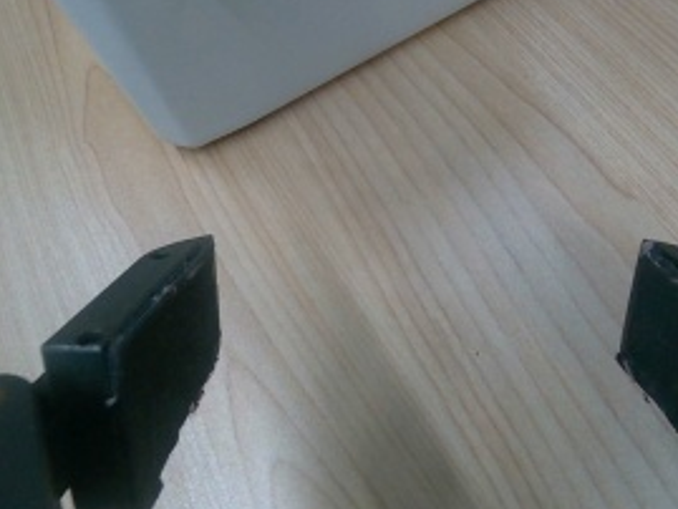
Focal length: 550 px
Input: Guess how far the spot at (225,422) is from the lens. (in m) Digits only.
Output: 0.151
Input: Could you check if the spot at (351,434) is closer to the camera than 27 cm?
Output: Yep
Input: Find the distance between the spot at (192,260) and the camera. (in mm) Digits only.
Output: 91
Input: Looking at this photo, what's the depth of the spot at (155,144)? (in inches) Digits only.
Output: 7.5
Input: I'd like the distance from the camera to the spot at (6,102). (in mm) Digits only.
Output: 205
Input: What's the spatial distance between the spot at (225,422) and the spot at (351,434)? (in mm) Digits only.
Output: 34
